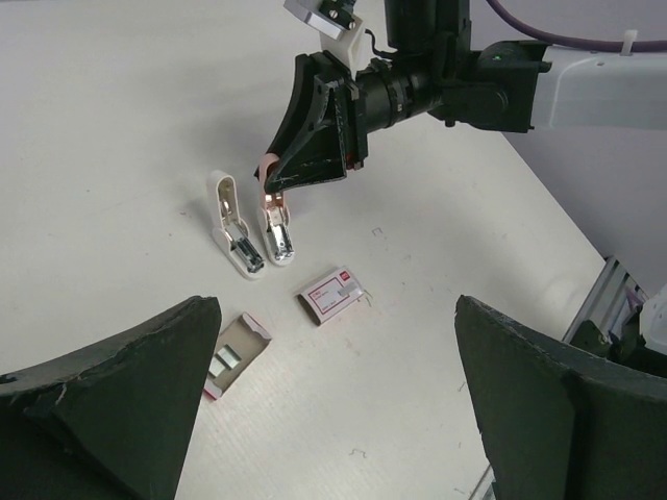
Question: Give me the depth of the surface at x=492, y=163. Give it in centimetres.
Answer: 71.1 cm

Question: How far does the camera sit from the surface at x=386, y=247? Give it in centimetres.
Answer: 51.6 cm

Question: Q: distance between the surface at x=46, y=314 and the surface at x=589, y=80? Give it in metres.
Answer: 0.468 m

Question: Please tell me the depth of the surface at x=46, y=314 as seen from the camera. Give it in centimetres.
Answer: 32.2 cm

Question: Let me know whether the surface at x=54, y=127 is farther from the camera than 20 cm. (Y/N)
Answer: Y

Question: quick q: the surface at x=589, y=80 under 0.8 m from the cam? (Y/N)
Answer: Y

